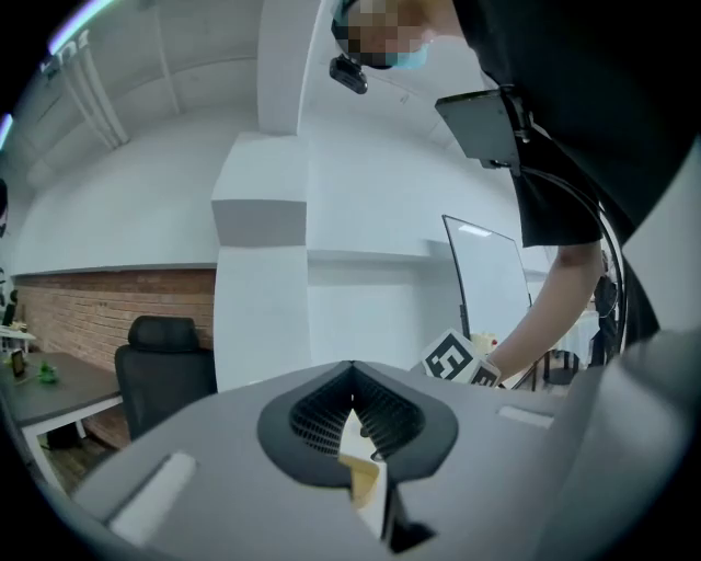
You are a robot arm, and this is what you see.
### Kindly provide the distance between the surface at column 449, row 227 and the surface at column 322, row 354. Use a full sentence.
The distance of the surface at column 449, row 227 from the surface at column 322, row 354 is about 112.6 cm.

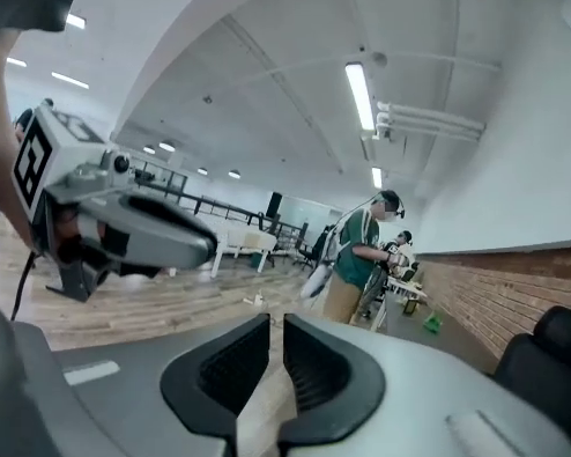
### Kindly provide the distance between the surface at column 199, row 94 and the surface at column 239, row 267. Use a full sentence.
The distance of the surface at column 199, row 94 from the surface at column 239, row 267 is about 377.5 cm.

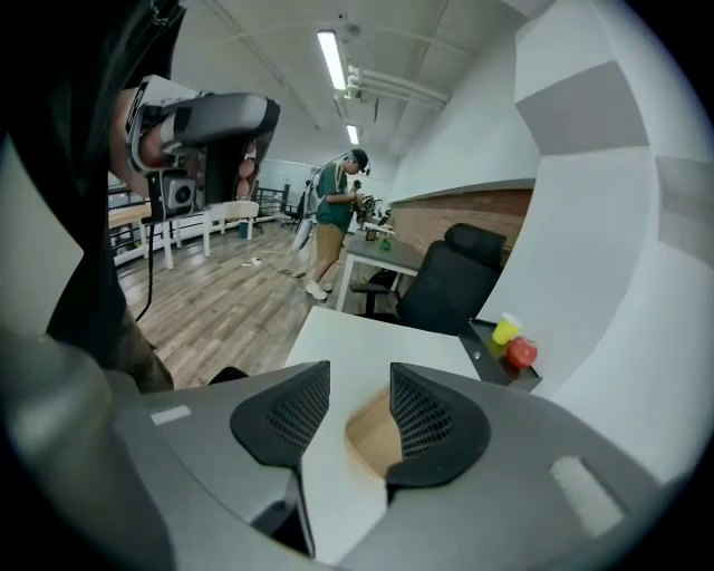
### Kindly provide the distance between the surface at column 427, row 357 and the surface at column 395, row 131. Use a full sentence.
The distance of the surface at column 427, row 357 from the surface at column 395, row 131 is about 484.4 cm.

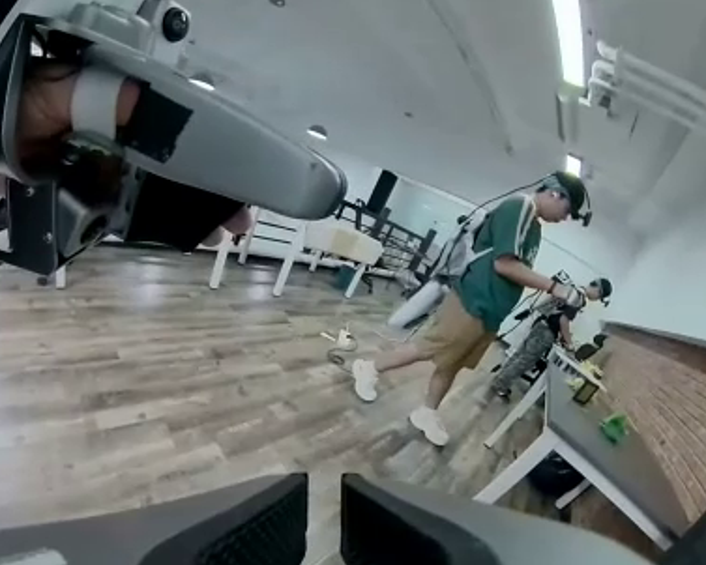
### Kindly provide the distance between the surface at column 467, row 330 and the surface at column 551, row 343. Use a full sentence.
The distance of the surface at column 467, row 330 from the surface at column 551, row 343 is about 196.5 cm.

